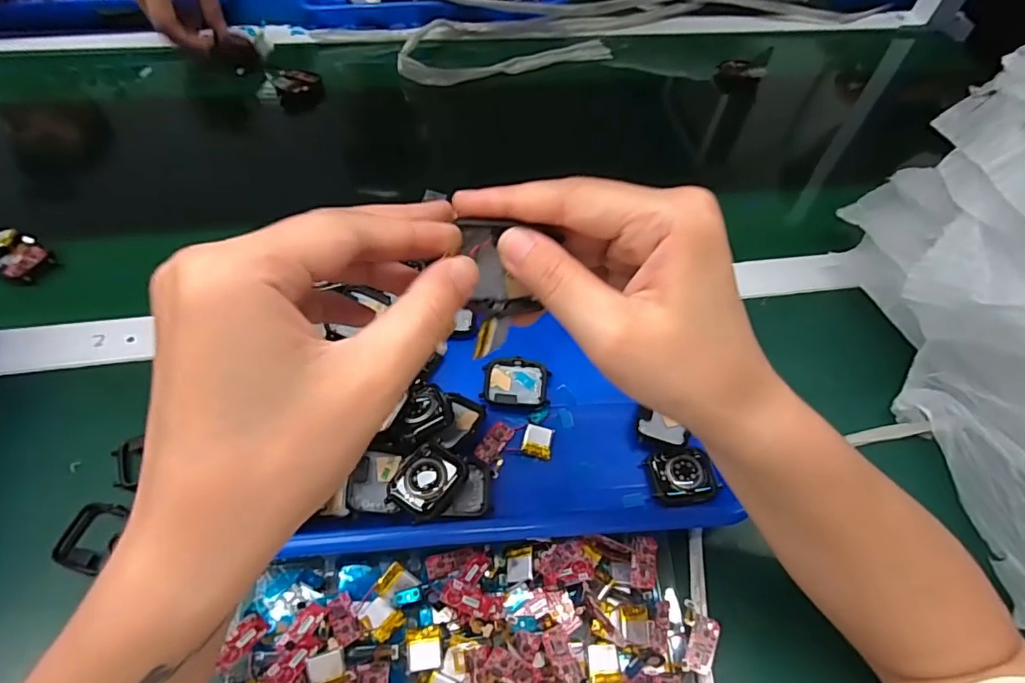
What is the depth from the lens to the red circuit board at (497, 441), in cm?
35.1
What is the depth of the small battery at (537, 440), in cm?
35.4
